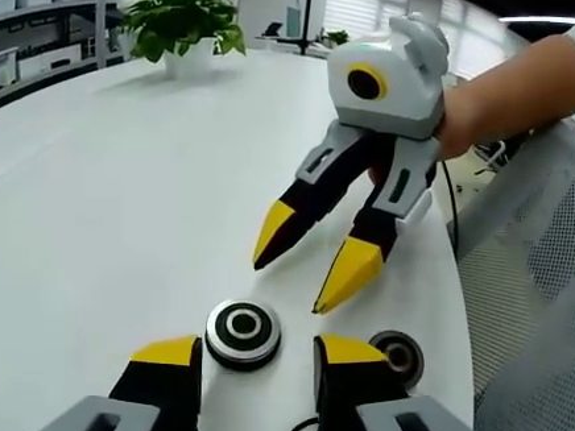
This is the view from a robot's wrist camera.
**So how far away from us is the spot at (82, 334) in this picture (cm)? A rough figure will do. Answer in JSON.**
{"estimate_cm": 13}

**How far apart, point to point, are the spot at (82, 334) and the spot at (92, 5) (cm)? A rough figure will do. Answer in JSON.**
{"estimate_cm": 262}

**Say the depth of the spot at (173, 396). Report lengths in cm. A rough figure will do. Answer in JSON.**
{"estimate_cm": 7}

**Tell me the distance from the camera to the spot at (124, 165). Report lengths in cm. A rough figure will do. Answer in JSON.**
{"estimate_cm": 29}

